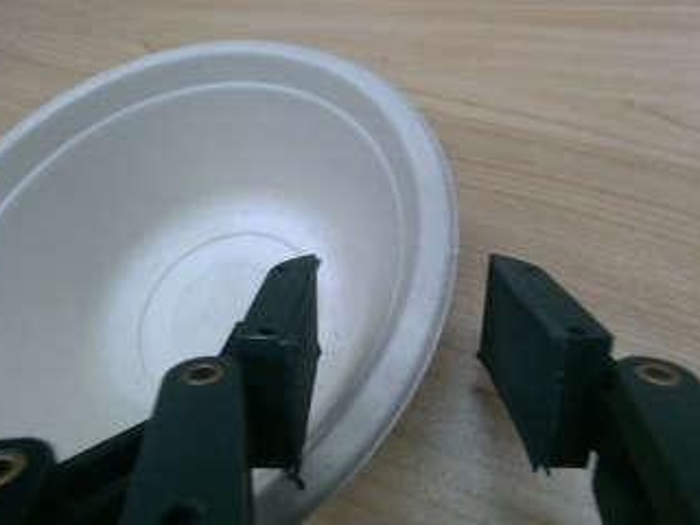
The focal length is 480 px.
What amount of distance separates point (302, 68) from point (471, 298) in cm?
7.9

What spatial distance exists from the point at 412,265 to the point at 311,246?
6.4 centimetres

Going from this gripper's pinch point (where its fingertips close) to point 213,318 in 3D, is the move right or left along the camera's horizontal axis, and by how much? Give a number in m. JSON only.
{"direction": "left", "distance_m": 0.053}

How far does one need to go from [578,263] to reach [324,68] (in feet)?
0.292

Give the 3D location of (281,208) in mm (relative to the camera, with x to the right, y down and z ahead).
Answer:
(-22, -18, 156)

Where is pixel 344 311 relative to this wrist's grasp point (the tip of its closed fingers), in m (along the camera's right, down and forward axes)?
(-0.013, 0.008, 0.025)

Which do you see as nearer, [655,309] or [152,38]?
[655,309]

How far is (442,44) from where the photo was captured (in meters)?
0.190

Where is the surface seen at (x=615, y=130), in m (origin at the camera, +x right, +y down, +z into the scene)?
(0.088, -0.044, 0.154)

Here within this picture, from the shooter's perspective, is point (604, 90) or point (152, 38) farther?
point (152, 38)

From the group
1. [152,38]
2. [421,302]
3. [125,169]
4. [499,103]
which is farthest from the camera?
[152,38]

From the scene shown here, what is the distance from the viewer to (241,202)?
159mm

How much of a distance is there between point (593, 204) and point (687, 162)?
0.033 meters

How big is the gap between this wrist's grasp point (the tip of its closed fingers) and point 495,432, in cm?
4.4

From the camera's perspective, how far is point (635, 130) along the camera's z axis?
0.152 m

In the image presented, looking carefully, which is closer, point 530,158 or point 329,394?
point 329,394

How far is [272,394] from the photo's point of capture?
7.1 centimetres

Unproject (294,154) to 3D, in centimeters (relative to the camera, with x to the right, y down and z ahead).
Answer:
(-1.7, -3.2, 14.3)

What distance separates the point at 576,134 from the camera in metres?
0.156

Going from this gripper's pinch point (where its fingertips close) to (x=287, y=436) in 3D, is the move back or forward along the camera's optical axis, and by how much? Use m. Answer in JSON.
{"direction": "back", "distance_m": 0.041}

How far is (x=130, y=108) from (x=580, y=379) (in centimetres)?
13.7

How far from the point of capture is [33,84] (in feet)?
0.769

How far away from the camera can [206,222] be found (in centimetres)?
15.9

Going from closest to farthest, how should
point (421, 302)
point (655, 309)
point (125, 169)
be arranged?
point (421, 302) → point (655, 309) → point (125, 169)

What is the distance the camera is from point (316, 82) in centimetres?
12.7

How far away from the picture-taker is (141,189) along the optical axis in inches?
5.91

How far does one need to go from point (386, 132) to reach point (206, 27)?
0.162 metres
